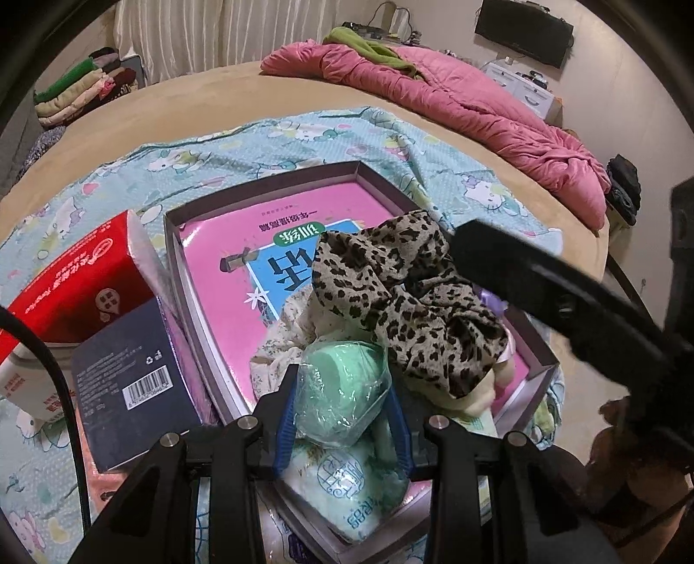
Query: how far point (182, 448) from point (440, 150)
Use inches. Reply in plain English.
Result: Best guess: 21 inches.
Query: So how far away from us is point (379, 93) in this picture? Use inches. Reply in plain English.
Result: Depth: 24 inches.
Query: Give me the range from the camera to point (342, 194). Use inches. Reply in plain English.
Result: Somewhere near 11 inches.
